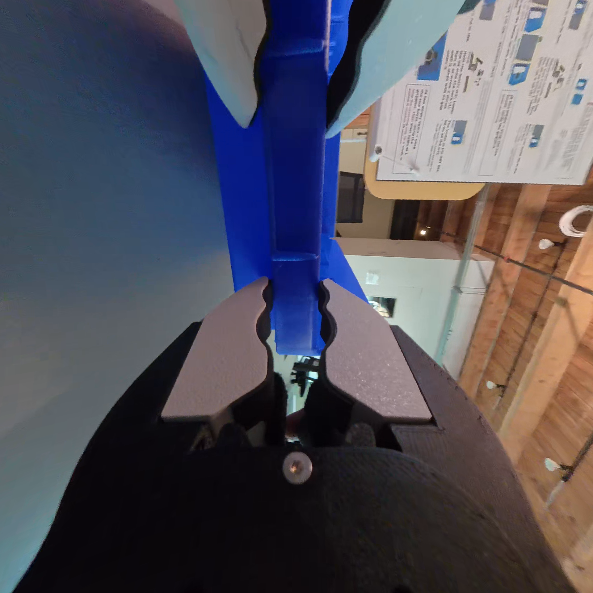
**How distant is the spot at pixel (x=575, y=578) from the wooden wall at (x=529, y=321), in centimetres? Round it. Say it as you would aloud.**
two hundred sixty-six centimetres

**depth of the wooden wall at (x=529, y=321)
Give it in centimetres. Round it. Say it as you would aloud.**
three hundred forty-six centimetres

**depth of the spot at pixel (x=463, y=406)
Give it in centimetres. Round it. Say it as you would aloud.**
seven centimetres

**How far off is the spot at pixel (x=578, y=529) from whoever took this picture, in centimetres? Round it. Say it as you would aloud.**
two hundred sixty centimetres

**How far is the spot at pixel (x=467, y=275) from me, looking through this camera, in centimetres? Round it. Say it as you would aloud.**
four hundred forty-one centimetres

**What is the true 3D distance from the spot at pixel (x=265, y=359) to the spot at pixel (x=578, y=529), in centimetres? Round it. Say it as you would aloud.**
four hundred fifty-eight centimetres

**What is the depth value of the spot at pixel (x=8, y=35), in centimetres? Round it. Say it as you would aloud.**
eight centimetres

